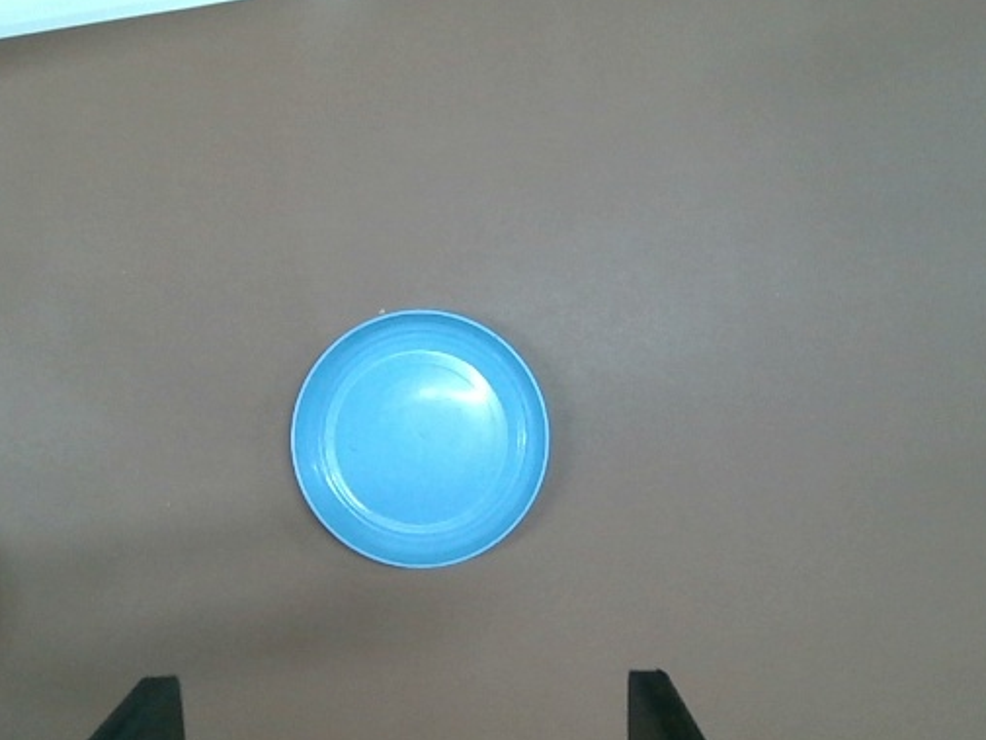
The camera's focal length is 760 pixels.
How far are you from the plate at (418,428)? Measure from the fingertips. Reply in plain English.
Answer: Measured at the fingertips, my distance to the plate at (418,428) is 43.7cm.
